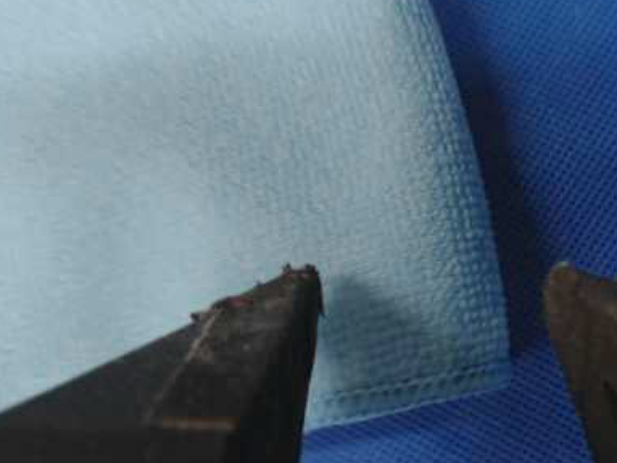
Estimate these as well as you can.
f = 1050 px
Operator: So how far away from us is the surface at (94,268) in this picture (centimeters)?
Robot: 18.8 cm
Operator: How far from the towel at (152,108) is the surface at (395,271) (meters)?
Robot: 0.053 m
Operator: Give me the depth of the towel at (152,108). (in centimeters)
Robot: 18.9 cm
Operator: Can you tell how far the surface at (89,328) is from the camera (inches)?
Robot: 7.4 in
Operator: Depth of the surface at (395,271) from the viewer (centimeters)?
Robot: 17.8 cm
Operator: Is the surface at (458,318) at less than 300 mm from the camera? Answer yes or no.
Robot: yes
